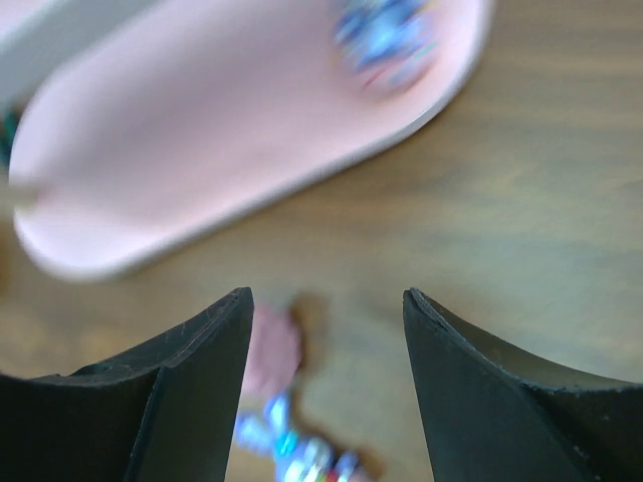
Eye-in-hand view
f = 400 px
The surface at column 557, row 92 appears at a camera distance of 0.23 m.
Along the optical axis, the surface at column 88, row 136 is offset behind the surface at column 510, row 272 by 0.07 m.
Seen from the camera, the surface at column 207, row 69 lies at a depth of 0.28 m.
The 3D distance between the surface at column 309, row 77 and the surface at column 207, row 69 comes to 0.08 m.
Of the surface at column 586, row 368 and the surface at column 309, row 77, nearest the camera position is the surface at column 586, row 368.
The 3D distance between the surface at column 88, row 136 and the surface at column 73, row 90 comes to 0.04 m.
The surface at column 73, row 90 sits 0.32 m from the camera.
